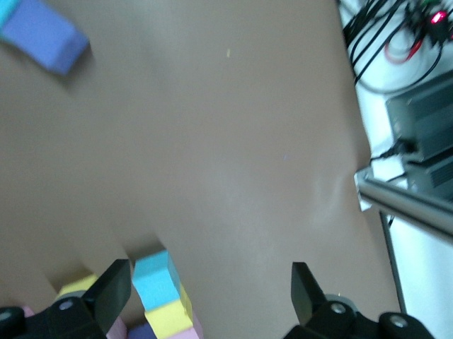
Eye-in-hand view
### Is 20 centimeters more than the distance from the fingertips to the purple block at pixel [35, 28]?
Nope.

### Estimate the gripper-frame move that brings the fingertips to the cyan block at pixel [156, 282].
Left: 10.1 centimeters, then down: 13.0 centimeters, then forward: 24.7 centimeters.

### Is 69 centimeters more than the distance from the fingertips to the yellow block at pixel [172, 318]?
Yep.

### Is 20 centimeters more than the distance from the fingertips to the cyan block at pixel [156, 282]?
Nope.

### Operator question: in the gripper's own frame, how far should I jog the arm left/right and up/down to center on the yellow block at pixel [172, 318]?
Left: 8.0 centimeters, then down: 19.4 centimeters.

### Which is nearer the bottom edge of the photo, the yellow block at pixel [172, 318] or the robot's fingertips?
The yellow block at pixel [172, 318].

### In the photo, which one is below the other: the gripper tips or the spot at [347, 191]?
The gripper tips.

